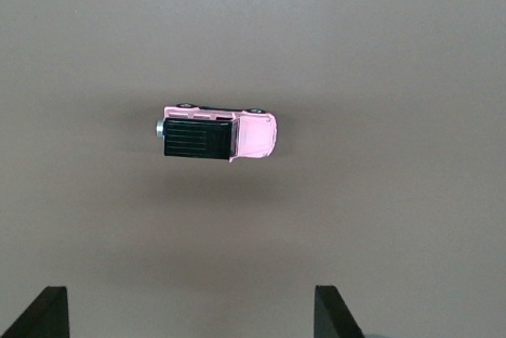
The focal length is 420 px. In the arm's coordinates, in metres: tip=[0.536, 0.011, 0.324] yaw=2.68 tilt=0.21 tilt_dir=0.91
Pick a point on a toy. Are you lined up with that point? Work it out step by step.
Toy: pixel (195, 131)
Going straight down, the gripper lands at: (218, 121)
Offset right in the image ≈ -0.024 m
Offset up in the image ≈ -0.008 m
Image right, in the arm's axes = (cos(yaw), sin(yaw)) = (cos(2.68), sin(2.68)) = (-0.895, 0.445)
Image up, in the arm's axes = (-sin(yaw), cos(yaw)) = (-0.445, -0.895)
Move = offset right × image right + offset up × image up = -0.024 × (-0.895, 0.445) + (-0.008) × (-0.445, -0.895) = (0.025, -0.004) m
Goal = tip + move = (0.536, 0.011) + (0.025, -0.004) = (0.561, 0.007) m
Distance to move = √(0.025² + (-0.004)²) = 0.025 m
Lined up (within 0.02 m)? 0.025 ≥ 0.02, so no
